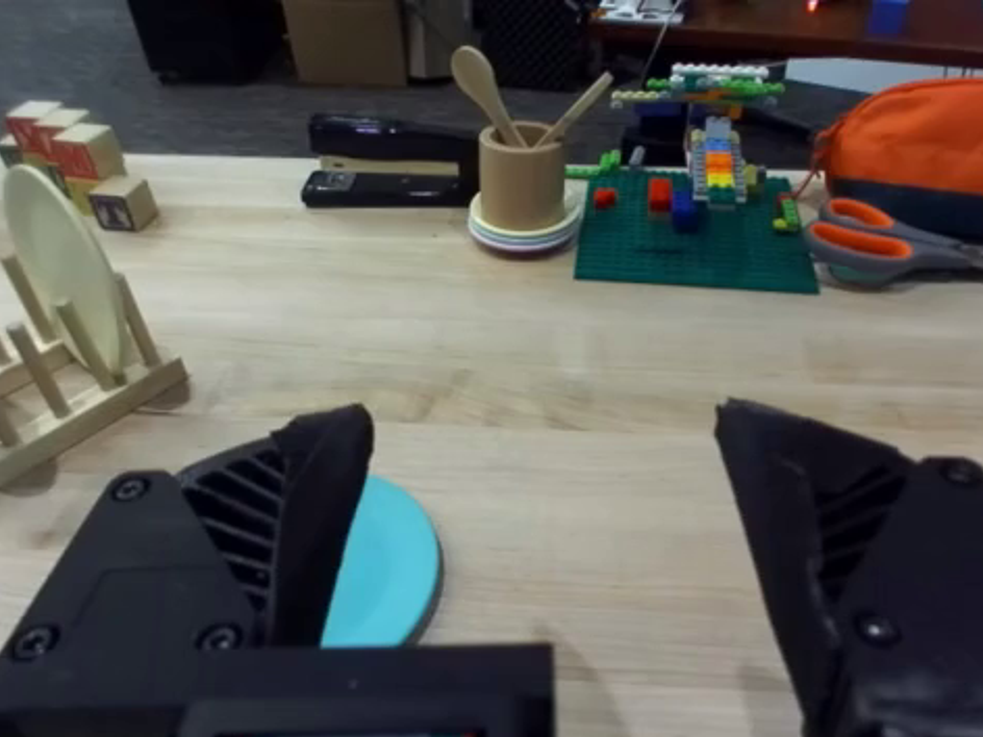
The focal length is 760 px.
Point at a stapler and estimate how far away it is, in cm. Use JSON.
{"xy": [398, 163], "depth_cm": 58.6}
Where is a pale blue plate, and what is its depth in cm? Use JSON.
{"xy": [386, 594], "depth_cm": 31.7}
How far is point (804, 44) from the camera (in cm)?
122.5
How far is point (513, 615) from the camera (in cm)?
31.7
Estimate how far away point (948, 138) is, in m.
0.511
